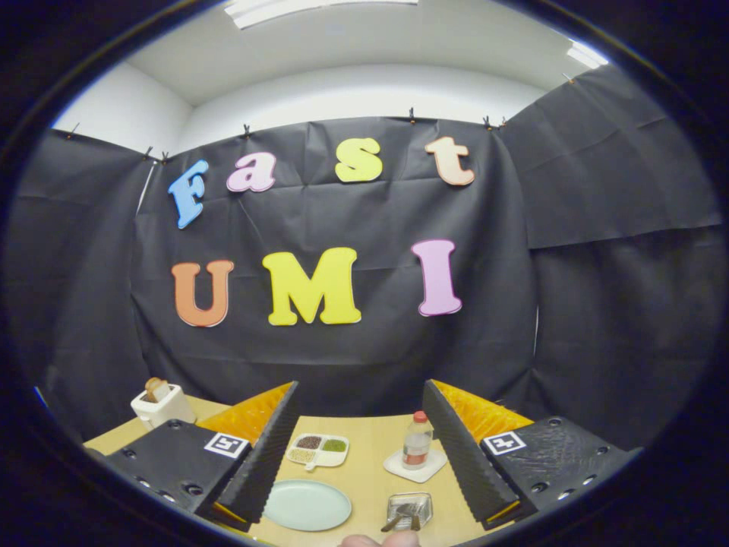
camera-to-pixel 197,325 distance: 31in
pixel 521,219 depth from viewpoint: 33in
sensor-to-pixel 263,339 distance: 32in
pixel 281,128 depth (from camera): 36in
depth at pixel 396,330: 33in
